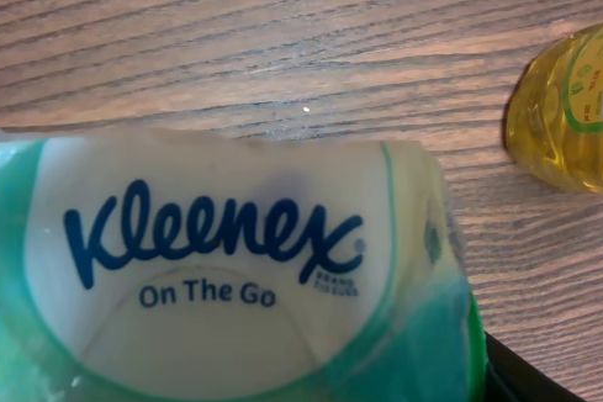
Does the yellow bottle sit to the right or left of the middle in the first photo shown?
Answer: Right.
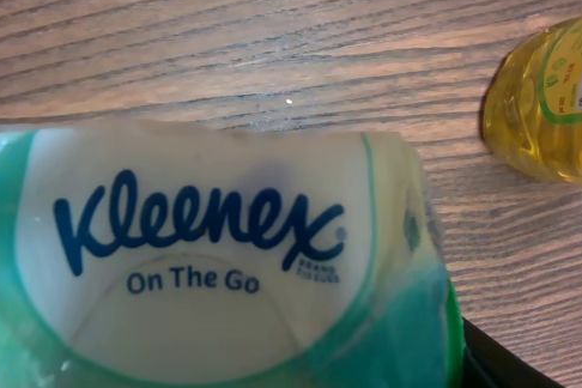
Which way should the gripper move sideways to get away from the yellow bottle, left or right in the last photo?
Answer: Left.
